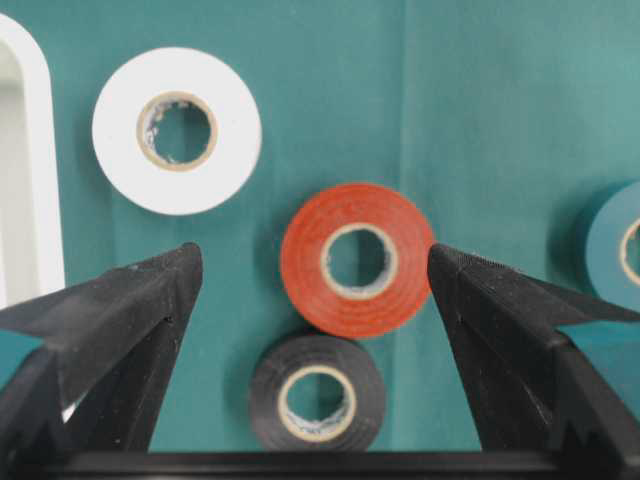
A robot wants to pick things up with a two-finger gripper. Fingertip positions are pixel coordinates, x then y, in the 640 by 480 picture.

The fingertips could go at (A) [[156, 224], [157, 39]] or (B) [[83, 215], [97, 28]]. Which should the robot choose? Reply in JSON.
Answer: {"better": "A", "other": "slips"}

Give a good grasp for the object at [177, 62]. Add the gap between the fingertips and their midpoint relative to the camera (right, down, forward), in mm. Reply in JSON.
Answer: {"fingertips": [[136, 214], [225, 52]], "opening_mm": 90, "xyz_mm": [-64, -49, 309]}

